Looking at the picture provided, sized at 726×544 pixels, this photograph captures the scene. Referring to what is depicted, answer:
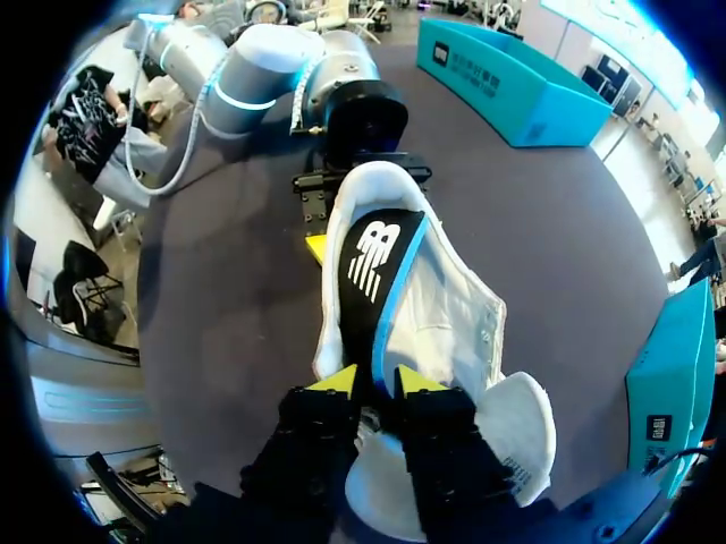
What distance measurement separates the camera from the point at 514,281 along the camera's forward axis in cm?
23.1

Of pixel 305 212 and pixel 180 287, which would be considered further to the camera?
pixel 180 287

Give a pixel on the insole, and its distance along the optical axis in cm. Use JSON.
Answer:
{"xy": [376, 261], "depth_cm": 12.5}

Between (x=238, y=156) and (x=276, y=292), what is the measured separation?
25.0 cm

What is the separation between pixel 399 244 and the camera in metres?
0.124

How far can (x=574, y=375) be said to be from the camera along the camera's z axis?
0.194 metres

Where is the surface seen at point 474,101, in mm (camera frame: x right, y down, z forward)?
(176, -326, 323)

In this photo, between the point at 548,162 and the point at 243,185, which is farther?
the point at 548,162

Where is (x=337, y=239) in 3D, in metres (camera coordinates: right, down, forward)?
(-0.025, -0.023, 0.139)

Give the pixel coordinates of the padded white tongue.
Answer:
(517, 431)

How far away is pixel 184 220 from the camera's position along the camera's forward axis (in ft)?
0.853

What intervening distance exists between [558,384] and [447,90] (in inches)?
21.17

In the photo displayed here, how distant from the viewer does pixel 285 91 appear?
0.225 m

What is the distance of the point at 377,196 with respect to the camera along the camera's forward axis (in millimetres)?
137

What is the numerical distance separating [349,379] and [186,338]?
0.793 feet

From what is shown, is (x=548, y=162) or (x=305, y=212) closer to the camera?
(x=305, y=212)

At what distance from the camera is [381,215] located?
0.461ft

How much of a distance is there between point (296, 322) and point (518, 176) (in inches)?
13.71

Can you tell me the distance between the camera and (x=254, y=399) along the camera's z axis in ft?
0.627
